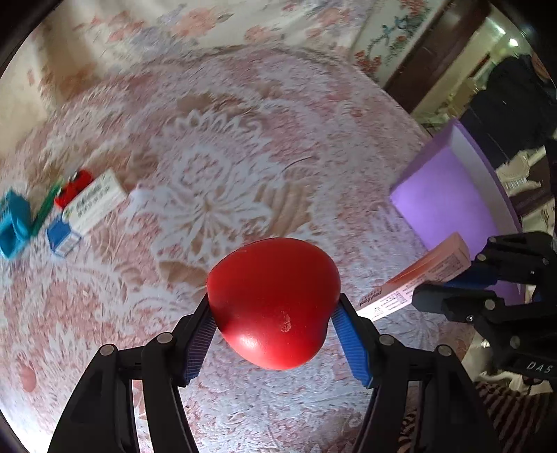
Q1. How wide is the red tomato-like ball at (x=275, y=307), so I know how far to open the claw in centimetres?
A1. 6.0

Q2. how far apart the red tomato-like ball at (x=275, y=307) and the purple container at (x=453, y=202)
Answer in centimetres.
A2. 23.9

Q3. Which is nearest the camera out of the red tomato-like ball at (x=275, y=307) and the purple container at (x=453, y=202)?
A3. red tomato-like ball

